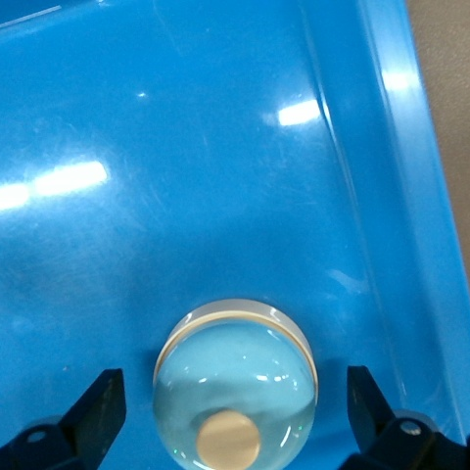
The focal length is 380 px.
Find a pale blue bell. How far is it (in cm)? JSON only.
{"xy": [236, 388], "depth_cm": 12.3}
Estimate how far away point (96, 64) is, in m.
0.140
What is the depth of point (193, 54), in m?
0.139
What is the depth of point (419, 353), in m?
0.138
